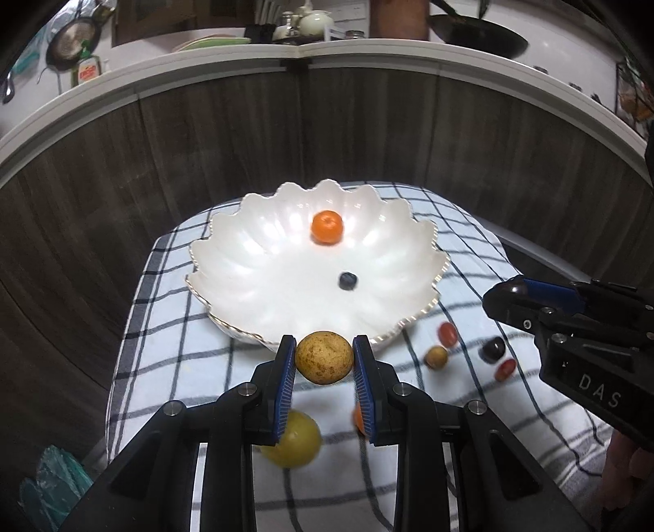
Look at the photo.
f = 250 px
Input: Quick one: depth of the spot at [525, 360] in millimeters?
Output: About 204 millimeters
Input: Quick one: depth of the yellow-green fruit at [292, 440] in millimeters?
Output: About 145 millimeters
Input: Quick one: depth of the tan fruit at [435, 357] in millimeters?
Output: About 211 millimeters
